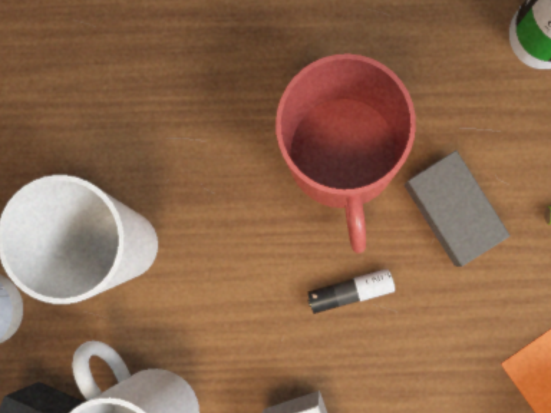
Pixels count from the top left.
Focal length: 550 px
- viewer distance to the spot at (x=104, y=154): 45.4 centimeters
- distance the spot at (x=462, y=258) to the block at (x=457, y=210): 3.6 centimeters
- camera-to-block at (x=457, y=210) distance: 39.6 centimeters
- camera depth of the battery at (x=350, y=291): 40.5 centimeters
- the cup at (x=72, y=240) distance from viewpoint: 42.0 centimeters
